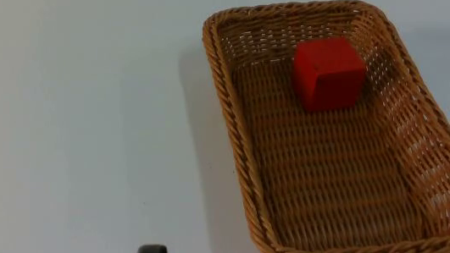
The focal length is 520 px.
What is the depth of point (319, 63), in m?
0.483
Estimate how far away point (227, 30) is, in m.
0.539
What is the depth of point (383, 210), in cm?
44.3
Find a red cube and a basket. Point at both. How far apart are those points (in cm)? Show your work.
Red cube: pixel (328, 76), depth ≈ 47.6 cm
Basket: pixel (345, 187), depth ≈ 45.8 cm
Offset across the image ≈ 10.0 cm
Depth offset = 47.6 − 45.8 = 1.8 cm
Total distance = √(offset across the image² + depth offset²) = √(10.0² + 1.8²) = 10.2 cm
